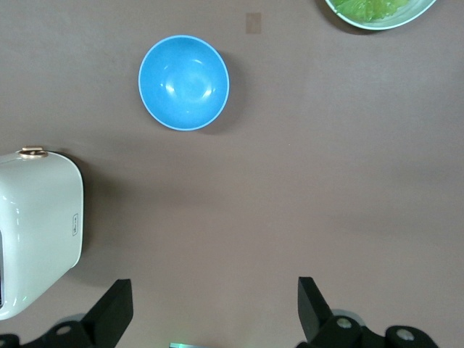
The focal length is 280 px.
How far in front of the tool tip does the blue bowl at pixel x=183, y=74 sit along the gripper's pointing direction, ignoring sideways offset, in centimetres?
30.7 cm
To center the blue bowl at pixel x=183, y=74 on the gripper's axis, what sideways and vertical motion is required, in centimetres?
7.3 cm left, 20.2 cm up
